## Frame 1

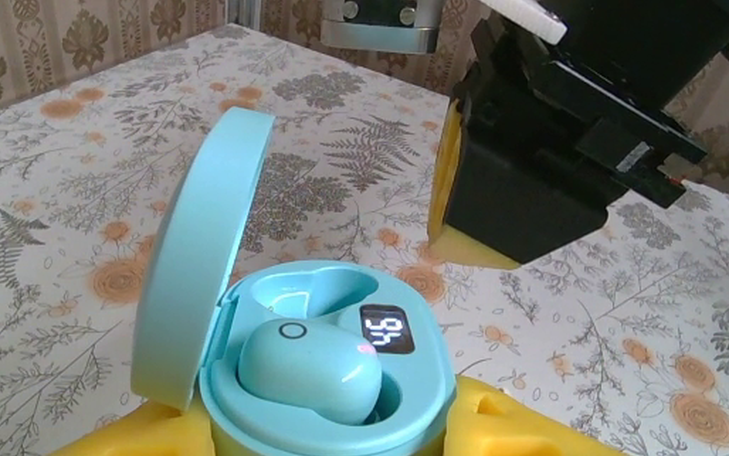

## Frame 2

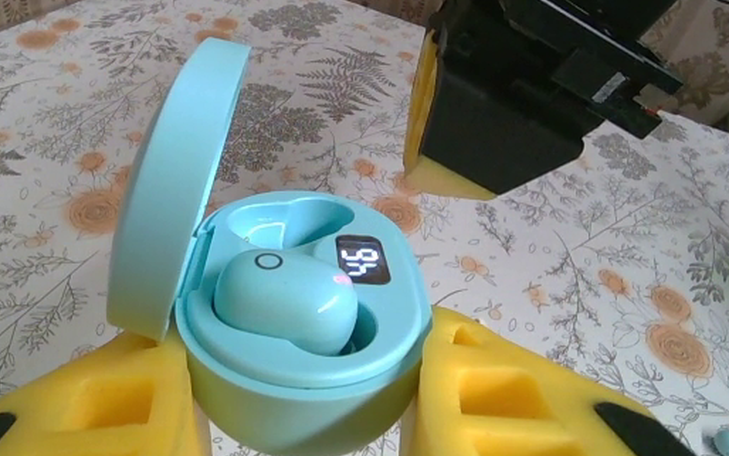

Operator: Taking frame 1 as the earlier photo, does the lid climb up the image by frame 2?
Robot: yes
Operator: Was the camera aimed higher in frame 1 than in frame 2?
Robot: yes
